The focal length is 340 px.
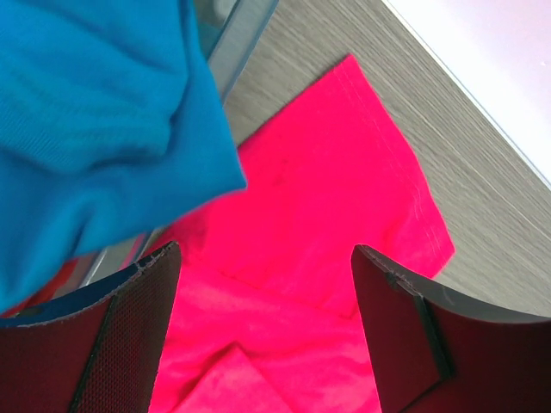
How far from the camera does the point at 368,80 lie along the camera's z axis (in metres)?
0.24

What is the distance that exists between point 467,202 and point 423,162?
2.68 inches

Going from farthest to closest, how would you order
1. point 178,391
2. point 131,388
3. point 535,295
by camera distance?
point 535,295 → point 178,391 → point 131,388

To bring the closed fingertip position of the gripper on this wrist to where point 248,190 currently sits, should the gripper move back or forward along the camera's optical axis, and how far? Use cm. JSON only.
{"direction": "forward", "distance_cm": 7.3}

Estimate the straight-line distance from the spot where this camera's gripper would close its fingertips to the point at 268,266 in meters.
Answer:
0.09

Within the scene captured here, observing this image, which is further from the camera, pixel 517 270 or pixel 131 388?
pixel 517 270

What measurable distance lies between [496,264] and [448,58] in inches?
8.06

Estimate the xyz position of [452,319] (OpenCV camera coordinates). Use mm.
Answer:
(36, 23, 68)

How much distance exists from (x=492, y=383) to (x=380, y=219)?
0.690 ft

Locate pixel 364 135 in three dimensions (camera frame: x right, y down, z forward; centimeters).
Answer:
(6.5, -5.4, 24.8)

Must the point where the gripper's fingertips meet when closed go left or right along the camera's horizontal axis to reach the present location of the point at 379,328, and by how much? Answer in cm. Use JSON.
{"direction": "right", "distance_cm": 3.8}

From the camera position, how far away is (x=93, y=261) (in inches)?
5.06

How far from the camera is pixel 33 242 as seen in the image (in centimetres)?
11.4

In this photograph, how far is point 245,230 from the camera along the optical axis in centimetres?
22.4

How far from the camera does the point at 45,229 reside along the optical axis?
11.5 cm

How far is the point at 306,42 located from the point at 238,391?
24.4 cm

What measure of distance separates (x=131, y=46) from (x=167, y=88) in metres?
0.02

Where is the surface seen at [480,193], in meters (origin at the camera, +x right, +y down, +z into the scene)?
(0.188, -0.014, 0.308)

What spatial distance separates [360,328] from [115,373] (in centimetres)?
22.3

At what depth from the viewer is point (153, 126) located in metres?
0.11

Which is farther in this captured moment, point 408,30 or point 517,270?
point 517,270

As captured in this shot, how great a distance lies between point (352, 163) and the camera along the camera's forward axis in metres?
0.25

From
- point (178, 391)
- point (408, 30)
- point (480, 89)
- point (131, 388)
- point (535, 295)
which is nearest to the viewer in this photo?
point (131, 388)

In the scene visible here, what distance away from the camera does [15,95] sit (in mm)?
99

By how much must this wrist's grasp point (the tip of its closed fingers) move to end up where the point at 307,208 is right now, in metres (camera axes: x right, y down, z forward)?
(0.026, -0.018, 0.091)

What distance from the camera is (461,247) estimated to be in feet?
1.02

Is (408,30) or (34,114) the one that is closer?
(34,114)
